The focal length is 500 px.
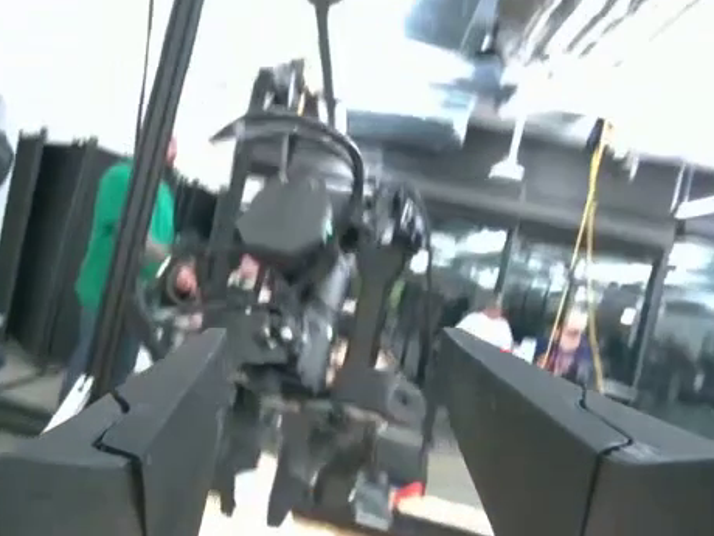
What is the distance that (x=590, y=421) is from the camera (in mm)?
69

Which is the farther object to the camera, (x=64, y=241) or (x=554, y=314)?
(x=554, y=314)

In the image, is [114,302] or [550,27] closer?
[114,302]

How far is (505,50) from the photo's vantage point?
10.918 ft

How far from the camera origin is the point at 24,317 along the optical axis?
3.602 m

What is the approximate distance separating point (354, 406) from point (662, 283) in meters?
4.821

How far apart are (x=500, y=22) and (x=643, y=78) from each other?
1207 millimetres

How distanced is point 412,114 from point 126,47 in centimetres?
222.2

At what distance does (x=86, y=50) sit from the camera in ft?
11.618

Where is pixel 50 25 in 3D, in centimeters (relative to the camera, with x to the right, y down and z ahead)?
(-227.1, -180.2, 349.1)

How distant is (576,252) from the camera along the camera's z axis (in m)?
4.533

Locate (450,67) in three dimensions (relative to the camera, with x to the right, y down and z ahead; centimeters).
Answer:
(60.9, -132.4, 344.4)

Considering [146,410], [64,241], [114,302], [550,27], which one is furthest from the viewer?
[64,241]

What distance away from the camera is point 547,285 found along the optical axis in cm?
452.8

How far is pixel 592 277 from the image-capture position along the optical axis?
451.9 cm

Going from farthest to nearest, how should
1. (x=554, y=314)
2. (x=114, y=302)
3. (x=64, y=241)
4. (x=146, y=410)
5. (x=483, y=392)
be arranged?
(x=554, y=314), (x=64, y=241), (x=114, y=302), (x=483, y=392), (x=146, y=410)

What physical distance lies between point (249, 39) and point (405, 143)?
5.650 ft

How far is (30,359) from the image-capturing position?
11.547 feet

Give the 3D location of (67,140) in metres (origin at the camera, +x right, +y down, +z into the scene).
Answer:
(-2.172, -0.959, 3.560)

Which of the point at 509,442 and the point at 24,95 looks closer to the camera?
the point at 509,442

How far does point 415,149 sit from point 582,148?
138.5cm

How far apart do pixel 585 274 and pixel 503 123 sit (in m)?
1.458

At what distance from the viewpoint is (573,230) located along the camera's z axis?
4.545m
